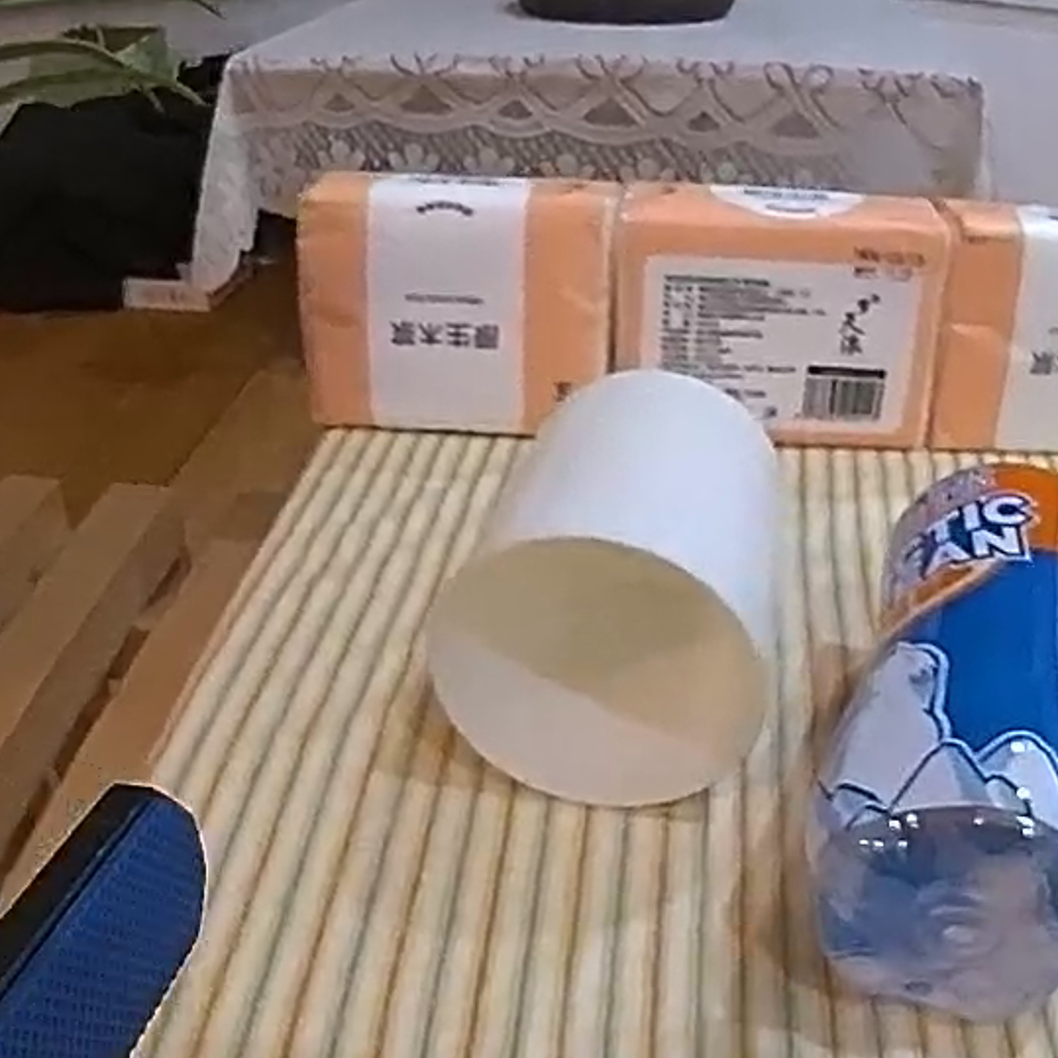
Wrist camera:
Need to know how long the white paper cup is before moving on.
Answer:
Approximately 10.8 centimeters
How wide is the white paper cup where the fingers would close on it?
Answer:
Approximately 7.0 centimeters
